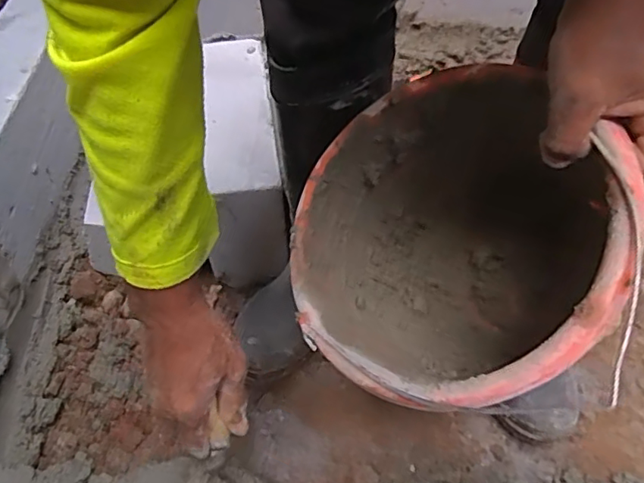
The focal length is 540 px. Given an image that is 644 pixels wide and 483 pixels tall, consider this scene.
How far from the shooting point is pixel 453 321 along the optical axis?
1.747ft

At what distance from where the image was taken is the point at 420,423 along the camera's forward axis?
25.16 inches

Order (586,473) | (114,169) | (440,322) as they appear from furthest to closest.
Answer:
(586,473) → (440,322) → (114,169)

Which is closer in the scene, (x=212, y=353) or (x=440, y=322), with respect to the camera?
(x=212, y=353)

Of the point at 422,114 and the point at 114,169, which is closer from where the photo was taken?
the point at 114,169

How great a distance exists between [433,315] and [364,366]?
158mm

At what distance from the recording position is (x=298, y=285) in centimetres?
45.1

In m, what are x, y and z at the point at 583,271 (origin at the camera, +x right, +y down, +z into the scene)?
(0.200, 0.022, 0.476)

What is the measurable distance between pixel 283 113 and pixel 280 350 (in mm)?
284

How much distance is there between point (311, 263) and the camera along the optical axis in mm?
466

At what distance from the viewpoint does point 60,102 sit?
72.0 cm

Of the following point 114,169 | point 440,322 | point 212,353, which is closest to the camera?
point 114,169

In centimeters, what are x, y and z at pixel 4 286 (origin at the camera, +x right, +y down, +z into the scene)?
(-35.8, 5.2, 55.4)

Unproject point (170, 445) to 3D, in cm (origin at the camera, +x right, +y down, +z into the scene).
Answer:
(-16.7, 22.1, 57.1)

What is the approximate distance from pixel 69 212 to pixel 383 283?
466 millimetres

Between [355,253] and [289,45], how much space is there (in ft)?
0.637

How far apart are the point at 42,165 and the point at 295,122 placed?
0.383 metres

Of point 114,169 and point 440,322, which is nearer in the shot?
point 114,169

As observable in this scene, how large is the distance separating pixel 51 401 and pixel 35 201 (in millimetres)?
248

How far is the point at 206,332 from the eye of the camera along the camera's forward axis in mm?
394

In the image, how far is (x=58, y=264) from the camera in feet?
2.175

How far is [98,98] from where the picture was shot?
0.285 metres

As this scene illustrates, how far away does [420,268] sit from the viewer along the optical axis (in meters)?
0.545
